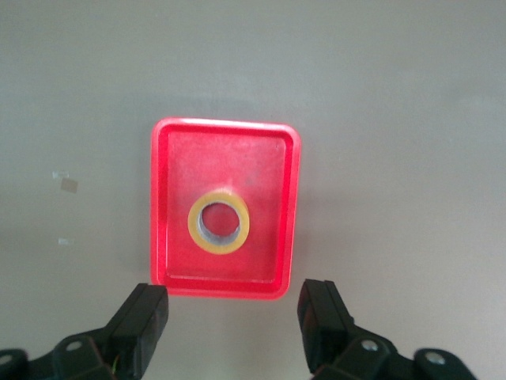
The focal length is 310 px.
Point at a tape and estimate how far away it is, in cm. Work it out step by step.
Position in the image: (217, 245)
Edges: (218, 189), (218, 254)
Span in the image = 254 - 189 = 65 px
Actual span: about 11.8 cm
Distance = focal length * actual span / span in the image = 310 * 11.8 / 65 = 56.3 cm
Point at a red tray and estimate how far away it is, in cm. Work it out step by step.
Position in the image: (234, 161)
Edges: (217, 296), (227, 121)
Span in the image = sqrt((227 - 217)^2 + (296 - 121)^2) = 175 px
Actual span: about 33.1 cm
Distance = focal length * actual span / span in the image = 310 * 33.1 / 175 = 58.6 cm
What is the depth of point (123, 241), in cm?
59.8
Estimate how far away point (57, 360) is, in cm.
12.1
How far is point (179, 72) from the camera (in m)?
0.548
